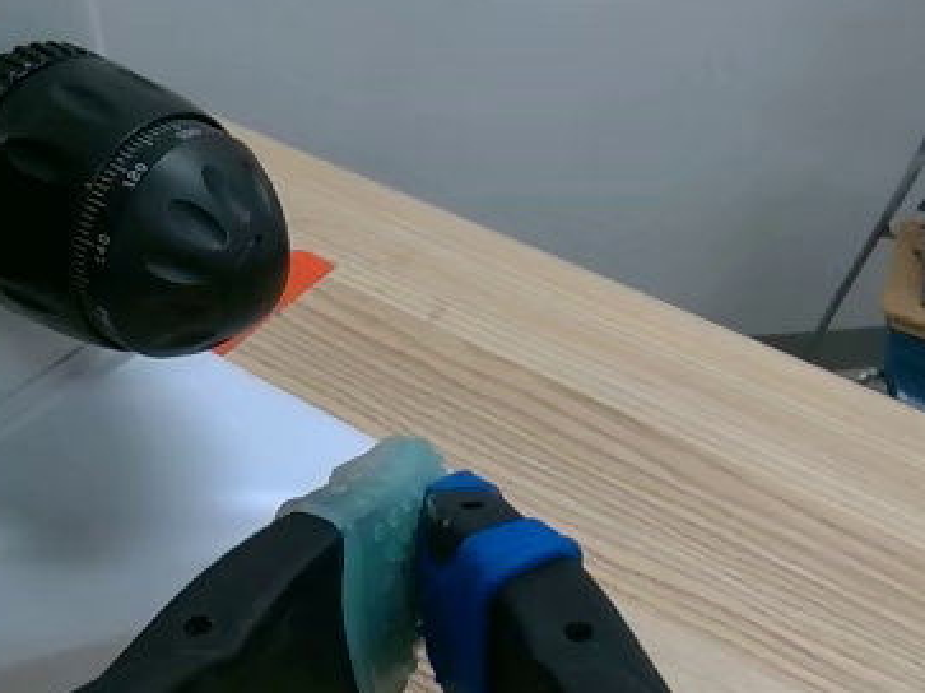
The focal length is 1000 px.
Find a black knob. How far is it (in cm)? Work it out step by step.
Position in the image: (100, 205)
Edge pixels: (51, 326), (170, 89)
Size in the image = sqrt((170 - 51)^2 + (326 - 89)^2) = 265 px
Actual size: about 5.2 cm
Depth = focal length * actual size / size in the image = 1000 * 5.2 / 265 = 19.6 cm
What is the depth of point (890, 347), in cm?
95.4
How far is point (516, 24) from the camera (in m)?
1.119
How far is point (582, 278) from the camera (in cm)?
42.9
